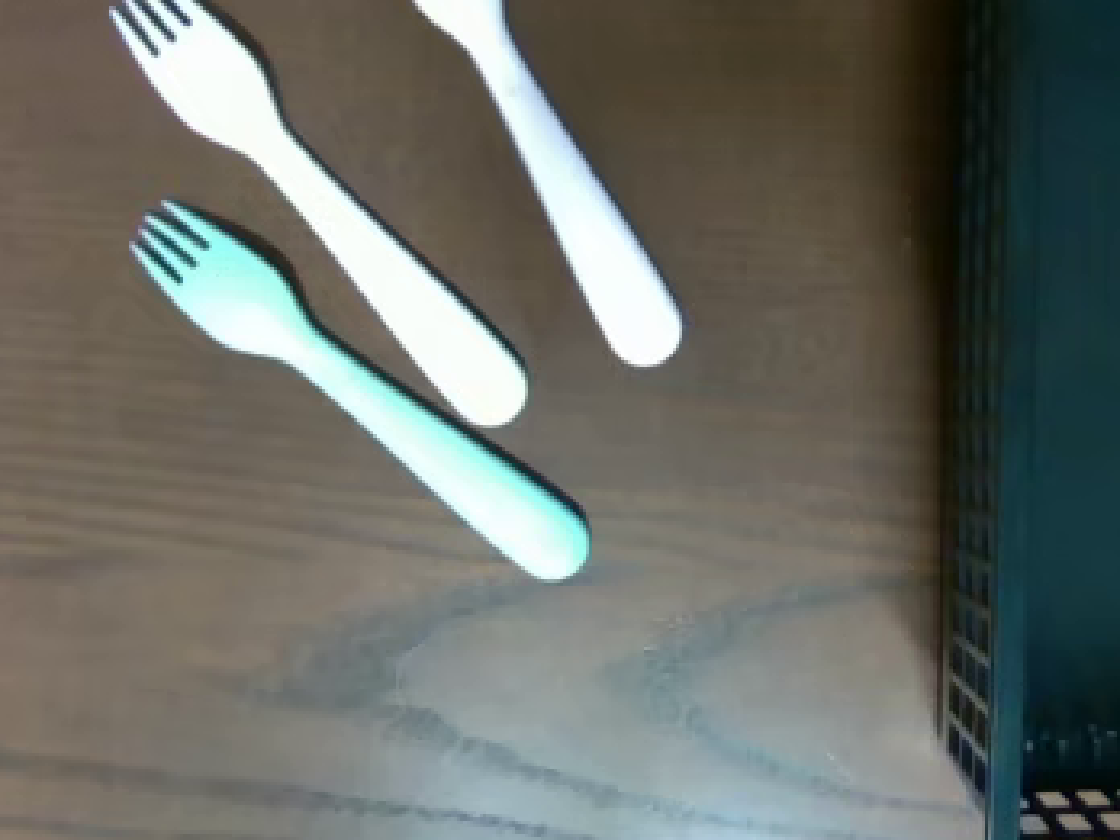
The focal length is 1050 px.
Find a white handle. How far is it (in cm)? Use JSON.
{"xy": [445, 339], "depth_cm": 30.2}
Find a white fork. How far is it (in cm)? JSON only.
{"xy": [204, 69], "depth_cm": 29.1}
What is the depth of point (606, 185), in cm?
30.2
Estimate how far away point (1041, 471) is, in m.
0.312
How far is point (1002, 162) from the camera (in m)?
0.231
